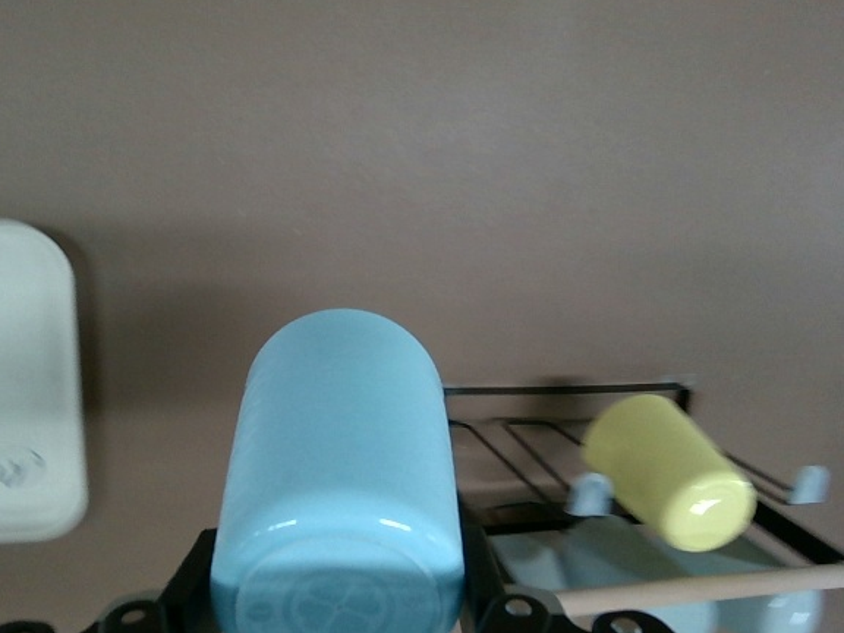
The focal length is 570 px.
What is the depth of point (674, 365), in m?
0.495
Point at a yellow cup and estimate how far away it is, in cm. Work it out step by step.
Position in the image: (676, 484)
Edges: (630, 510), (708, 439)
Apparent size = √((708 − 630)² + (510 − 439)²) = 105 px
Real size ≈ 6.5 cm
Distance from the camera = focal length × real size ÷ apparent size = 570 × 6.5 ÷ 105 = 35.3 cm
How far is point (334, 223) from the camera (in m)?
0.399
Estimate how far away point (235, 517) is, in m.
0.123
